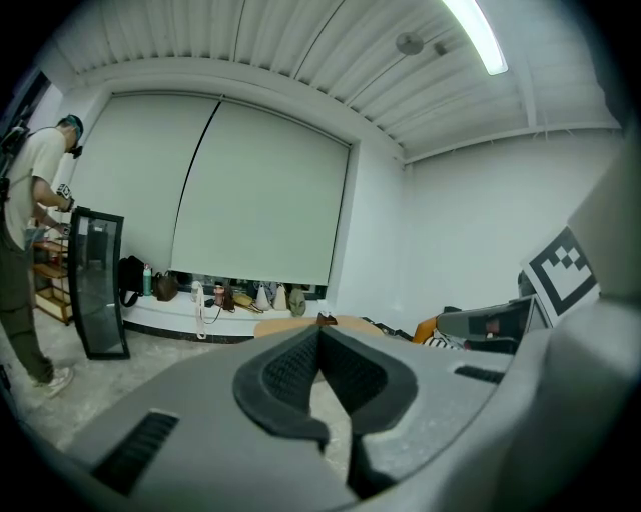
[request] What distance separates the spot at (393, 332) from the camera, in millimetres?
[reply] 1933 mm.
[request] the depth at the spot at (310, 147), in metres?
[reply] 1.684 m.
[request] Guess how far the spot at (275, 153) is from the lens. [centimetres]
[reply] 149.2 cm.
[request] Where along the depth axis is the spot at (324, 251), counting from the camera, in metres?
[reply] 1.861 m.
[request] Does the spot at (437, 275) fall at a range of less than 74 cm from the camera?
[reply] Nope.
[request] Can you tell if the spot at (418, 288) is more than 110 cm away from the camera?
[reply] Yep.
